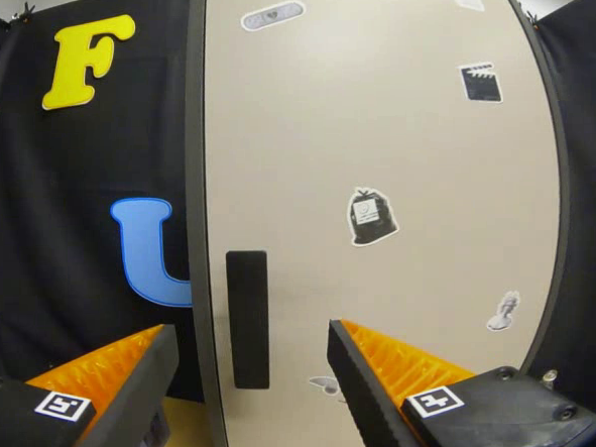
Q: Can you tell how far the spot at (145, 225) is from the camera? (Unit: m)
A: ~0.708 m
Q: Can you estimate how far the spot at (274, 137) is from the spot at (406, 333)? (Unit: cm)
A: ~22.4 cm
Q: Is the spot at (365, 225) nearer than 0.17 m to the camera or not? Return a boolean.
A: false
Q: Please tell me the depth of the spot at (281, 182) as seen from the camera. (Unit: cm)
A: ~25.3 cm
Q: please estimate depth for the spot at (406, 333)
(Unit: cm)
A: ~27.2 cm
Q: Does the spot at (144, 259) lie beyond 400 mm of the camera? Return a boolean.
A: true
